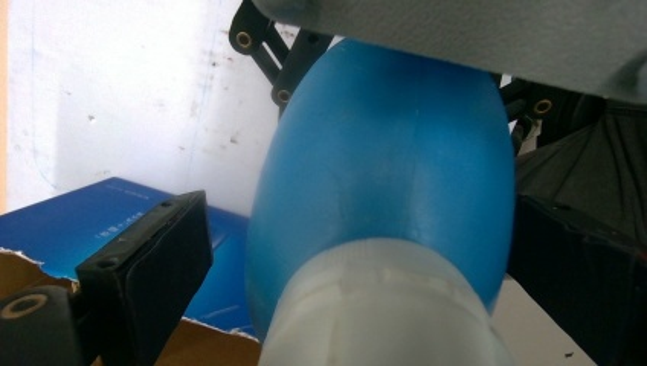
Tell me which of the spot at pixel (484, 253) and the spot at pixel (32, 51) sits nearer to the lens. the spot at pixel (484, 253)
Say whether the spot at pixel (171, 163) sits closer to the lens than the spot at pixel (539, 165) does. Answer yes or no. yes
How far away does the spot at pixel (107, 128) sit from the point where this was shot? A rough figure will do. 35 cm
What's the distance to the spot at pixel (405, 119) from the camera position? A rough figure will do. 7 cm
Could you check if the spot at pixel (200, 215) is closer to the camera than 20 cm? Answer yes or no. yes
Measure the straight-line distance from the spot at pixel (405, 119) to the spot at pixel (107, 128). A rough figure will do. 38 cm
